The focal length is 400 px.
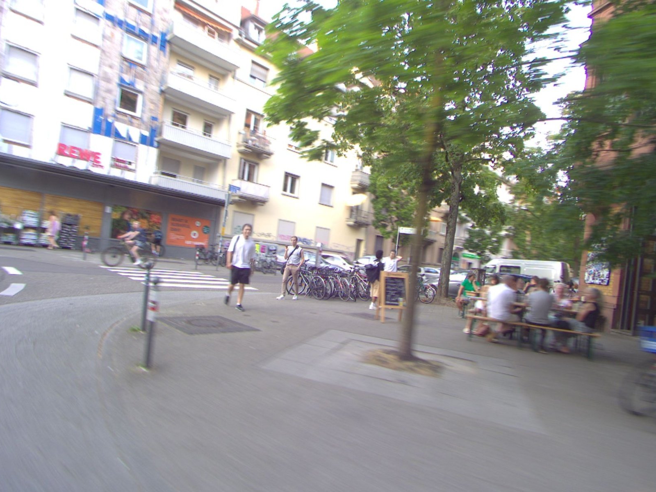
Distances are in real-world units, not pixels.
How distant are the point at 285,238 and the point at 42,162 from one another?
16307mm

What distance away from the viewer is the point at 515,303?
7679mm

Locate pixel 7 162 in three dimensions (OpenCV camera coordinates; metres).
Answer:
(-13.31, -3.33, 16.41)

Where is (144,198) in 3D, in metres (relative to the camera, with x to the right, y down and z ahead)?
(-10.26, -2.53, 22.27)

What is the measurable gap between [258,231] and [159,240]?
7.79m

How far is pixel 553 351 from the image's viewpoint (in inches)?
309

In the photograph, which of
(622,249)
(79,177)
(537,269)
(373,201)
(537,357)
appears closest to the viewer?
(537,357)

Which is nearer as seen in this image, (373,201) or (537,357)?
(537,357)

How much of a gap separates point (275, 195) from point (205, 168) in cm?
531

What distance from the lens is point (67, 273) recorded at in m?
11.3

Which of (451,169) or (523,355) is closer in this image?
(451,169)

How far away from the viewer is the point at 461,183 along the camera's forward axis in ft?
54.7

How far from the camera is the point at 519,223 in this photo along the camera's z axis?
3618cm

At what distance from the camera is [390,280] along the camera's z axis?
9197 mm

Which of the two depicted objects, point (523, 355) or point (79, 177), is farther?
point (79, 177)

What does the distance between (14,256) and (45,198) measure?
608 cm

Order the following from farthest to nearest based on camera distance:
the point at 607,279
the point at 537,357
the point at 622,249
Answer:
the point at 607,279 → the point at 622,249 → the point at 537,357

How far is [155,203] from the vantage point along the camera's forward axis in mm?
22752

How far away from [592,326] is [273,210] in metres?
23.9

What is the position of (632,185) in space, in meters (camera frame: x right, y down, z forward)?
(4.83, -0.92, 6.63)

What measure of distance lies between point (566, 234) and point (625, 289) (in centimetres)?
671

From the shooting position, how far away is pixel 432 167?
5499 millimetres

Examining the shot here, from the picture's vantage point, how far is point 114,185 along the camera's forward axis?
64.4ft
